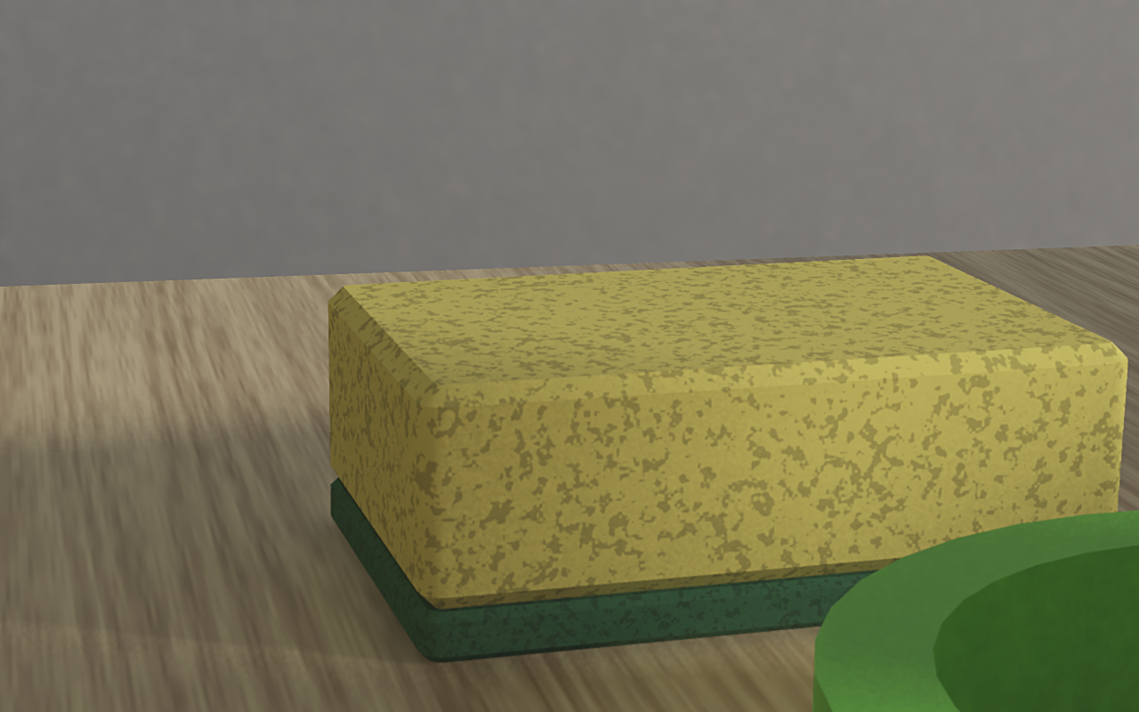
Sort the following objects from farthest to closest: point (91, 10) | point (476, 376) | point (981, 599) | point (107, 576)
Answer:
point (91, 10)
point (107, 576)
point (476, 376)
point (981, 599)

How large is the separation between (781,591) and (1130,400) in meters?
0.124

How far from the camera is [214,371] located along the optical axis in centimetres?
39.2

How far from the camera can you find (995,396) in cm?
27.8

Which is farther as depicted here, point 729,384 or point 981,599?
point 729,384

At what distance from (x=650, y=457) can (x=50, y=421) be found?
12.8cm

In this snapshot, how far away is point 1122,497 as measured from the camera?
331 millimetres

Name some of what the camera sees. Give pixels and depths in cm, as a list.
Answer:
- sponge (695, 442): 26.9 cm

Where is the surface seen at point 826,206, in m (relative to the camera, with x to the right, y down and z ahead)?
(0.329, -0.192, 3.067)

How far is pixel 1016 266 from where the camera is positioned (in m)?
0.481

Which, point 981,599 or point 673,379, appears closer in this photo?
point 981,599

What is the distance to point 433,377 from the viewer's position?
264mm

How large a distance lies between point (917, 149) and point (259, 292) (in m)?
2.625

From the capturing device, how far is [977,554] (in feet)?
0.759

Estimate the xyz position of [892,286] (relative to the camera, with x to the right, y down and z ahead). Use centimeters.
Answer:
(4.2, -0.9, 31.3)

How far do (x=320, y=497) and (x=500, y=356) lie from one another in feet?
0.204

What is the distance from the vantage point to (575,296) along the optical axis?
0.304 metres

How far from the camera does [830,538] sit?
27.7 centimetres
